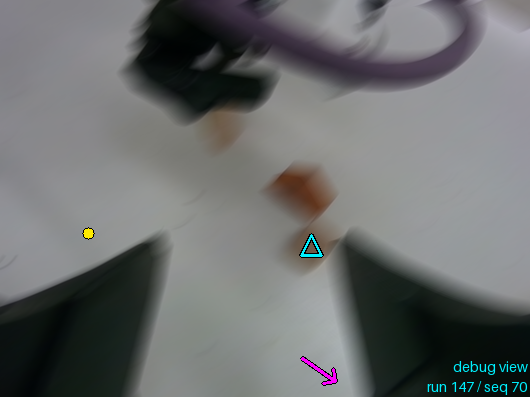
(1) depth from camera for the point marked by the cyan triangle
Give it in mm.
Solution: 309 millimeters.
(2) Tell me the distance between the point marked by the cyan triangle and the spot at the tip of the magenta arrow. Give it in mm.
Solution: 117 millimeters.
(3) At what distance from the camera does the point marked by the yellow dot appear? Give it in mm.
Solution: 333 millimeters.
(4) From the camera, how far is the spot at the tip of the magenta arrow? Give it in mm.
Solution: 292 millimeters.
